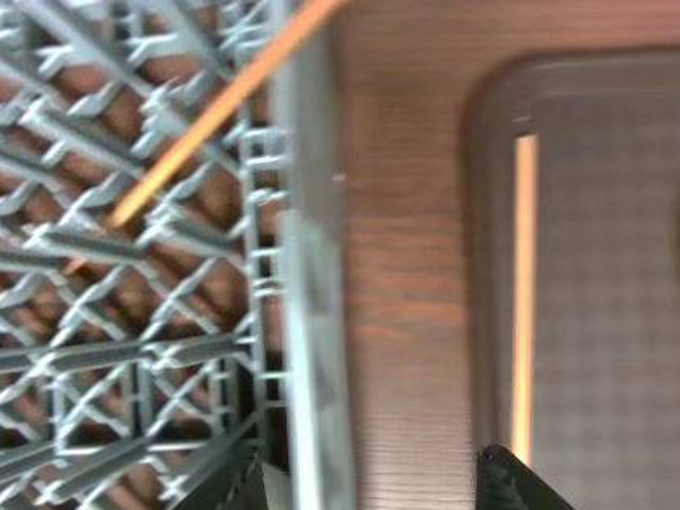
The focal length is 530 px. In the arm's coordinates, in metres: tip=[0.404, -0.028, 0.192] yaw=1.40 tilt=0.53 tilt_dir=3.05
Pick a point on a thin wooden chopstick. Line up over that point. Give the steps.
Thin wooden chopstick: pixel (526, 147)
Where the gripper would land: (375, 376)
Gap right in the picture: about 0.082 m
Gap up in the picture: about 0.128 m
Picture right, in the arm's axes = (cos(yaw), sin(yaw)) = (cos(1.40), sin(1.40)) = (0.170, 0.985)
Picture up, in the arm's axes = (-sin(yaw), cos(yaw)) = (-0.985, 0.170)
Move = gap right * picture right + gap up * picture up = 0.082 * (0.170, 0.985) + 0.128 * (-0.985, 0.170) = (-0.112, 0.103) m
Target = tip + move = (0.404, -0.028) + (-0.112, 0.103) = (0.292, 0.075) m
Distance to move = sqrt((-0.112)^2 + 0.103^2) = 0.152 m
Lined up to begin with (within 0.02 m)? 0.152 >= 0.02, so no
